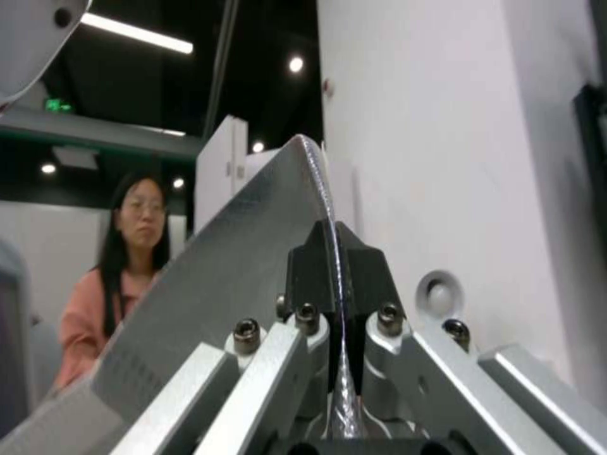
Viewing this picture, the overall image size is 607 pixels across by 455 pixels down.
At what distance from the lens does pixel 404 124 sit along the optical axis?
1.41 meters

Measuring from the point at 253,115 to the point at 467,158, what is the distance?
12.692ft

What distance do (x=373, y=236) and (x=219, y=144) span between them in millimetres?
819

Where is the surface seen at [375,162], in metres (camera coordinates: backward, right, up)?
(-1.592, 0.361, 0.261)

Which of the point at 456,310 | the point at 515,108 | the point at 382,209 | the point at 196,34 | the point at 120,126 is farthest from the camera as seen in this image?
the point at 120,126

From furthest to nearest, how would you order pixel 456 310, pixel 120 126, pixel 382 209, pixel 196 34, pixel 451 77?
pixel 120 126 > pixel 196 34 > pixel 382 209 > pixel 451 77 > pixel 456 310

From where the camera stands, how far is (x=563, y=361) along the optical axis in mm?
810

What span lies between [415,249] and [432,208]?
152 millimetres

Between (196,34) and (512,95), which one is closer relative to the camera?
(512,95)

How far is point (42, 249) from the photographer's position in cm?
305.3

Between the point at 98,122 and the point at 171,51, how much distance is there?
4.264 feet

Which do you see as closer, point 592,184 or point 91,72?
point 592,184

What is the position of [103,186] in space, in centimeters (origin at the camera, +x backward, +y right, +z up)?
(-494.3, -326.5, 53.2)

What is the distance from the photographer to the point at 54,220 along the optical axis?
315.1 cm

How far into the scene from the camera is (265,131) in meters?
4.81

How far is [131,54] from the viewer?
11.315ft

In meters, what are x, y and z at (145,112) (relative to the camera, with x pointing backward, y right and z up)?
(-4.212, -2.197, 1.214)

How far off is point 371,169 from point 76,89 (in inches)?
155.79

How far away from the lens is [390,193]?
58.32 inches

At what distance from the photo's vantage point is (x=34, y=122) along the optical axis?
3634 mm

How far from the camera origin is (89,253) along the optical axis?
3227 mm

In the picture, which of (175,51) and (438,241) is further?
(175,51)

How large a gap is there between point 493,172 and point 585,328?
0.41 metres
